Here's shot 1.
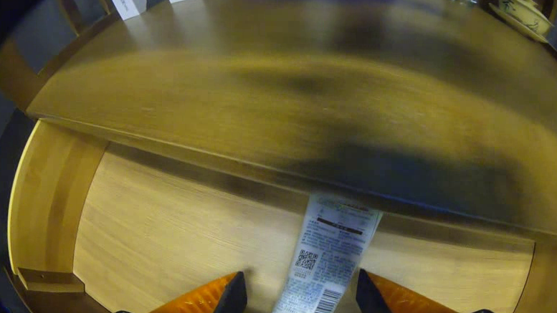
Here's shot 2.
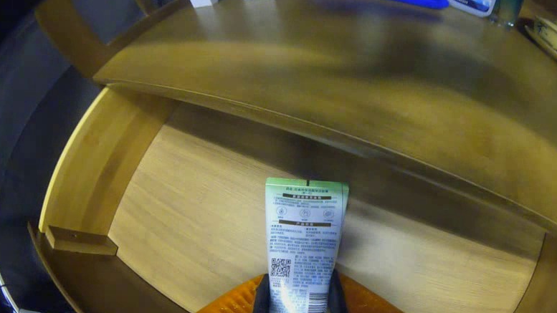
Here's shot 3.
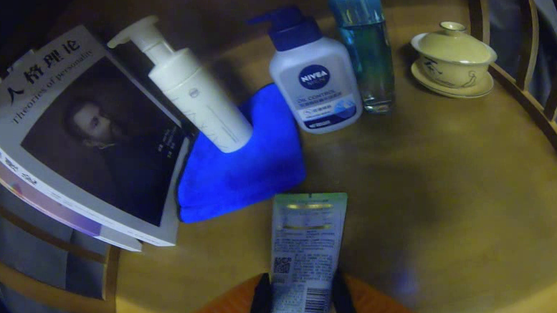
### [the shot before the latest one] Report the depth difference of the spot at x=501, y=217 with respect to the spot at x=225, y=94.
approx. 2.4 cm

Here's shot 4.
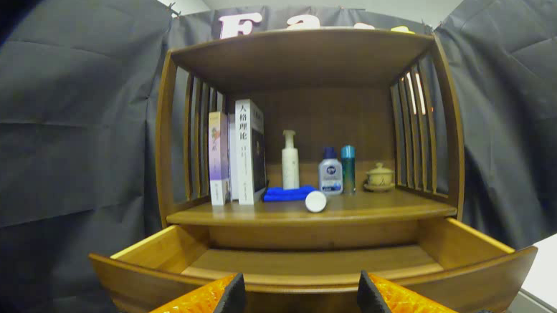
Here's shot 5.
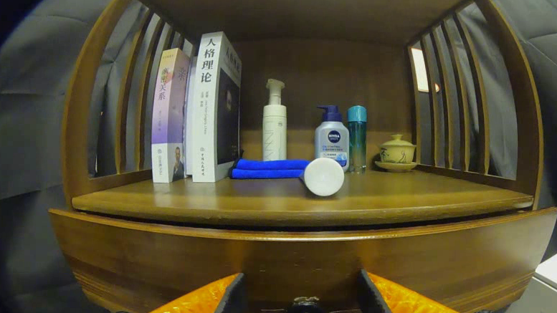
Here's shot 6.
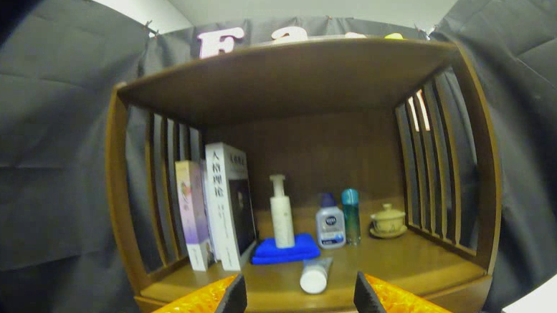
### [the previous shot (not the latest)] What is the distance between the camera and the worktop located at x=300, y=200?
approx. 19.3 cm

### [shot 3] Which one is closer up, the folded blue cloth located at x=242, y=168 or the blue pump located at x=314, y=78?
the blue pump

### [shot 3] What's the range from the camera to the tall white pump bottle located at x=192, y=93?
approx. 17.9 cm

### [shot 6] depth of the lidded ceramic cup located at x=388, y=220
approx. 44.8 cm

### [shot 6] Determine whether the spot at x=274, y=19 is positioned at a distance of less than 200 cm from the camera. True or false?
true

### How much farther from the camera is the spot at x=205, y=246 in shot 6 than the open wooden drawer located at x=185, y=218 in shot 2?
18.5 cm

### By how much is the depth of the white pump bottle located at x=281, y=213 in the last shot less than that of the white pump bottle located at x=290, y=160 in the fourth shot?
12.4 cm

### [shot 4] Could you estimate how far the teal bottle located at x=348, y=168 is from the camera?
approx. 58.5 cm

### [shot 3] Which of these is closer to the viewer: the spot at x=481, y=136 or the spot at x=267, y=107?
the spot at x=481, y=136

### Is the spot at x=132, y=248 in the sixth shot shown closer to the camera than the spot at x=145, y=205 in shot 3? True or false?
false

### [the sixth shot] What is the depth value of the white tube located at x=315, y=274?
approx. 26.4 cm

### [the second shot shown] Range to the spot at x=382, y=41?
approx. 11.5 cm

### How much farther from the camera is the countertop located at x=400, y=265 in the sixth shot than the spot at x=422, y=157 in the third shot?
14.3 cm

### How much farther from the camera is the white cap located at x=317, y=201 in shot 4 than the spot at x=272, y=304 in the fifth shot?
25.5 cm

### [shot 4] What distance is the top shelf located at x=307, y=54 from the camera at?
approx. 47.0 cm

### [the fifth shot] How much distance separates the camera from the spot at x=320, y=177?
approx. 20.3 cm

